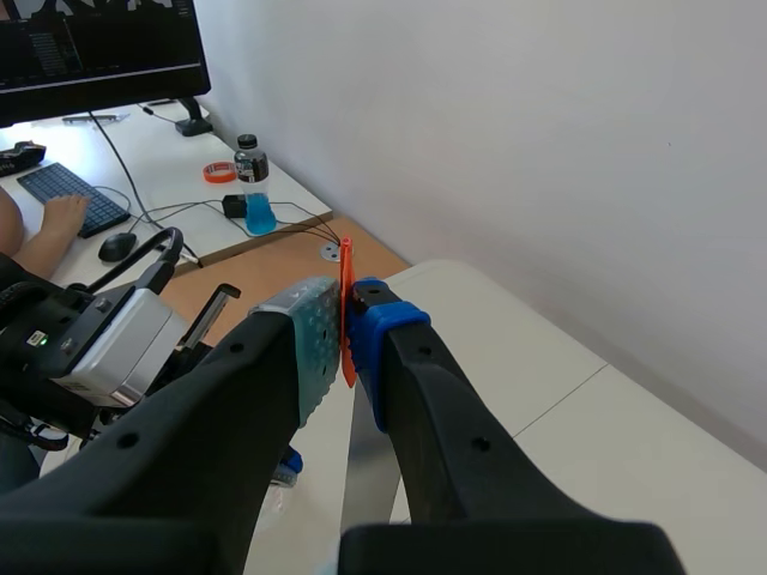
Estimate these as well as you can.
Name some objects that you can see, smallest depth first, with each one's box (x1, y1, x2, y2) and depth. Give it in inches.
- bottle with blue liquid: [235, 134, 277, 235]; 38.6 in
- black computer mouse: [98, 232, 137, 262]; 39.5 in
- black computer monitor: [0, 0, 210, 126]; 43.7 in
- black power adapter: [222, 194, 246, 219]; 44.2 in
- black keyboard: [18, 163, 131, 238]; 48.6 in

